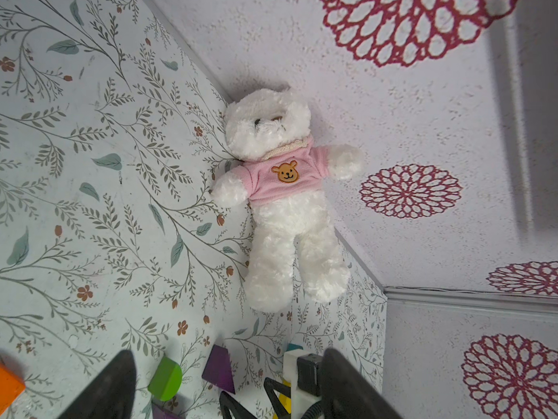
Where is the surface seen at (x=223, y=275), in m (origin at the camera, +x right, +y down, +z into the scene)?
(-0.084, 0.090, 0.380)

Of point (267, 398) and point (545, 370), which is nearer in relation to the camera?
point (267, 398)

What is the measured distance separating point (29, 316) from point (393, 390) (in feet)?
3.07

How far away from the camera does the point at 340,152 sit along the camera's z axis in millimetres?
401

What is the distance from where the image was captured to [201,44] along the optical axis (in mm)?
404

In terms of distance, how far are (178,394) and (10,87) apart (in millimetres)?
349

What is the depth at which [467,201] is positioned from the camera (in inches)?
22.62

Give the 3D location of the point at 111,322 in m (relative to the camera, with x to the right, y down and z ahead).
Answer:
(-0.175, 0.111, 0.251)

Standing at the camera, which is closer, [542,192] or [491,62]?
[491,62]

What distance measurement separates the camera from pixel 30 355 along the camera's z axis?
0.19m

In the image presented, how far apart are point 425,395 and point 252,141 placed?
2.717 ft

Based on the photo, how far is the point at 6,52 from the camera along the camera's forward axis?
206 mm

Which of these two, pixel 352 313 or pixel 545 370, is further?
pixel 545 370

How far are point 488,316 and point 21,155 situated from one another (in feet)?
3.38

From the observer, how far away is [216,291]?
1.203 ft

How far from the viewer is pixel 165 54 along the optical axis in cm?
34.3

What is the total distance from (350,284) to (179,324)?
19.16 inches

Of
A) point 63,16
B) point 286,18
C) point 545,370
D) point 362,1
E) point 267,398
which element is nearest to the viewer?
point 63,16

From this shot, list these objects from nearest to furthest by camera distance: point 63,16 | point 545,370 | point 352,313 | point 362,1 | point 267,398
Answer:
point 63,16
point 362,1
point 267,398
point 352,313
point 545,370

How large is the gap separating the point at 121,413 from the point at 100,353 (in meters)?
0.23

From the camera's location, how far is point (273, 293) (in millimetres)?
357

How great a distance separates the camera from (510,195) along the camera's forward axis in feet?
1.77

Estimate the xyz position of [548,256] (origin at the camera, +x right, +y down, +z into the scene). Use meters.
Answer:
(0.537, 0.091, 0.649)
